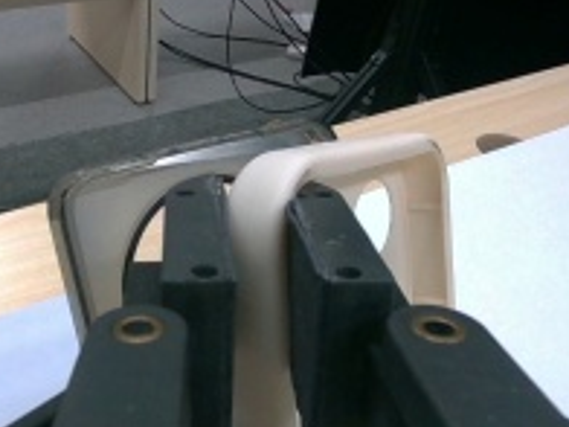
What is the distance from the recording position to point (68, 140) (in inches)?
61.91

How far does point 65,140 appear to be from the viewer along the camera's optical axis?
5.154ft

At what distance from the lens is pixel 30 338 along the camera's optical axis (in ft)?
0.868

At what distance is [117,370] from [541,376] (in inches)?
10.81

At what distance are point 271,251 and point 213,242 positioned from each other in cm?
1.1

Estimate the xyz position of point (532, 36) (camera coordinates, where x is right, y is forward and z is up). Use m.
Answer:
(0.488, 1.315, 0.354)

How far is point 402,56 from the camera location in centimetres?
151.6

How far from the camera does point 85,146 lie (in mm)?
1560

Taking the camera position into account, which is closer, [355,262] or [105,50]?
[355,262]

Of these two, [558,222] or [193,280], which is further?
[558,222]

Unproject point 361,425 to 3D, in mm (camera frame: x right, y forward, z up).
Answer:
(9, 83, -27)

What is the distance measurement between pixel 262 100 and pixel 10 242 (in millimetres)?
1582

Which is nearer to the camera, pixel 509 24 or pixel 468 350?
pixel 468 350

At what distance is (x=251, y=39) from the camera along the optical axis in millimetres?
2192

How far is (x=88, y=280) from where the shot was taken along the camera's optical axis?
0.412ft

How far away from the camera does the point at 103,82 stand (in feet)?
6.059

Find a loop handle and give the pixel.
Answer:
(396, 167)

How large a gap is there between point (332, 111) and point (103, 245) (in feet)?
4.768
